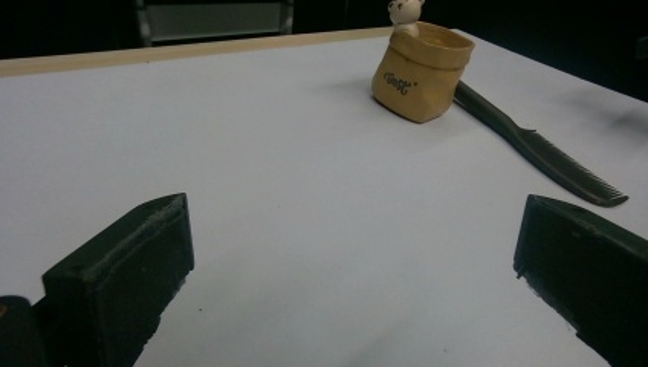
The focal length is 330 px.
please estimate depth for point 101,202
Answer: 20.1 centimeters
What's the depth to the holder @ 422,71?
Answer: 30.4 centimeters
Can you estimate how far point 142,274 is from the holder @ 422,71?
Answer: 29.6 centimeters
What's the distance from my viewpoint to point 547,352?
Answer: 17.2 centimeters
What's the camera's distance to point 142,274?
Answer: 6.5 centimeters
